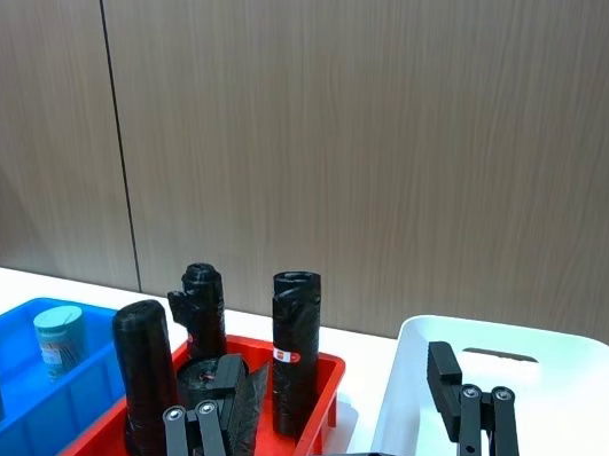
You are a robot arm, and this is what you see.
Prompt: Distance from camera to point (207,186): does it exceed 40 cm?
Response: Yes

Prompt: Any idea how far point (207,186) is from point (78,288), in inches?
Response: 12.4 in

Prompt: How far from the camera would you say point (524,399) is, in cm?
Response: 43.9 cm

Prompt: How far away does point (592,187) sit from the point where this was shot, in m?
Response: 0.474 m

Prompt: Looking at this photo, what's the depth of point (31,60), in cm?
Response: 68.8 cm

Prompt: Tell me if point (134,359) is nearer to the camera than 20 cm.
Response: No

